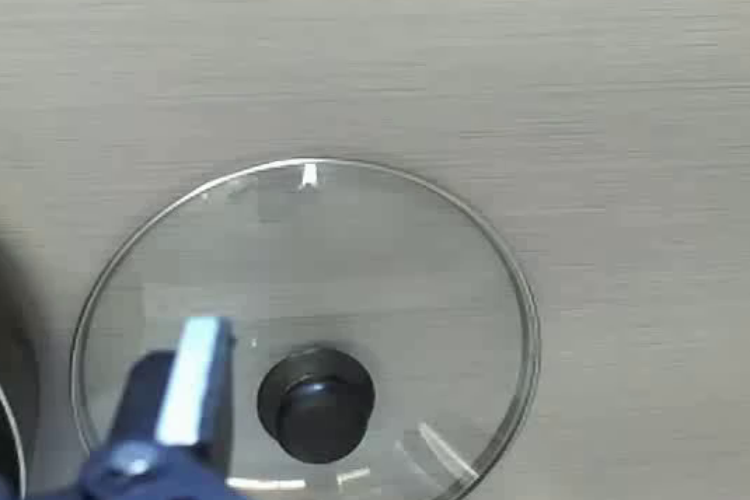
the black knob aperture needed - 5.6cm
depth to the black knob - 49.1cm
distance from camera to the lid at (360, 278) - 53.1cm
